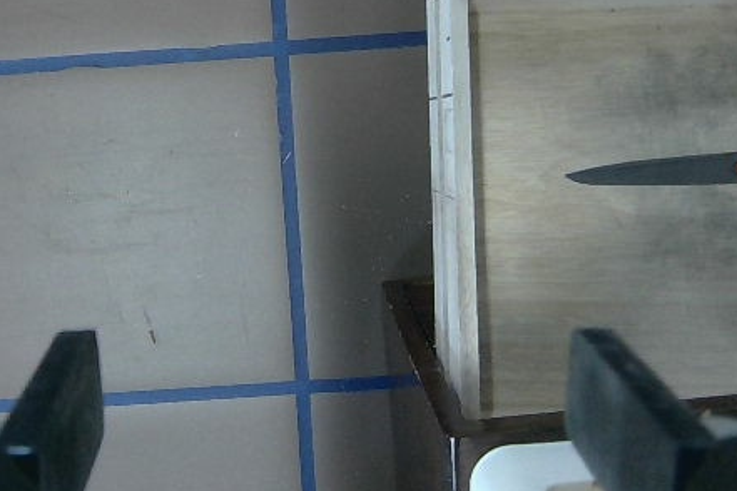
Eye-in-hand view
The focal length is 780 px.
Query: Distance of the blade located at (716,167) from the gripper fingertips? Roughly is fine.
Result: Estimated at 29 centimetres.
